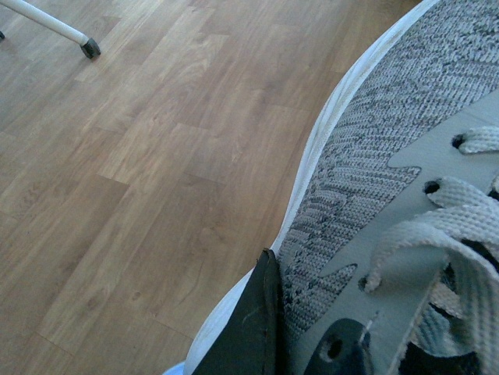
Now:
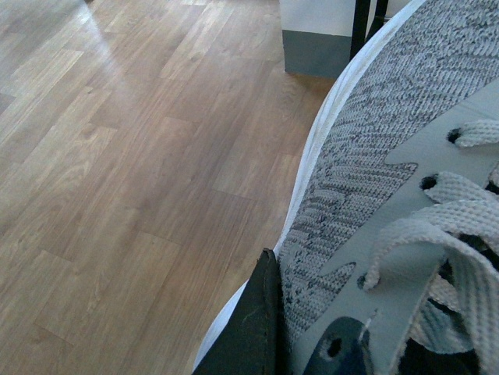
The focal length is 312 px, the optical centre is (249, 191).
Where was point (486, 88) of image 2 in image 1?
moved
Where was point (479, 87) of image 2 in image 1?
moved
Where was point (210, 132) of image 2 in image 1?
[211, 131]
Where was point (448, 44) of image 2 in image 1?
moved
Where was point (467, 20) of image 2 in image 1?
moved
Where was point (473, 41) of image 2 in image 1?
moved
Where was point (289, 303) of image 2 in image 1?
on the gripper
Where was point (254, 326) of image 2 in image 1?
on the gripper
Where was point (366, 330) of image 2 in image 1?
on the gripper
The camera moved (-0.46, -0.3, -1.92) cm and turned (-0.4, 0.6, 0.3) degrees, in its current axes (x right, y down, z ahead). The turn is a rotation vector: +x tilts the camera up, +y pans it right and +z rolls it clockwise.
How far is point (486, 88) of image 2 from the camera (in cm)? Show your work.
Same point in image 1: it moved, so can't triangulate
Depth by eye ≈ 7.4 cm
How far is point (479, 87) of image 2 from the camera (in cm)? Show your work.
Same point in image 1: it moved, so can't triangulate
Depth by eye ≈ 7.5 cm
